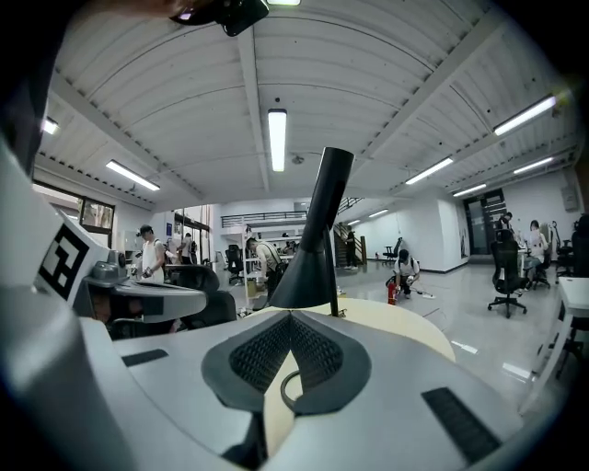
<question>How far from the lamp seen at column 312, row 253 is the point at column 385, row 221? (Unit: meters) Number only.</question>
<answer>6.30</answer>
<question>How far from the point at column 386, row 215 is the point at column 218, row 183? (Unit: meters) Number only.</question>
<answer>6.09</answer>
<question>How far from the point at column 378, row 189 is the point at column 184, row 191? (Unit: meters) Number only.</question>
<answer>5.66</answer>
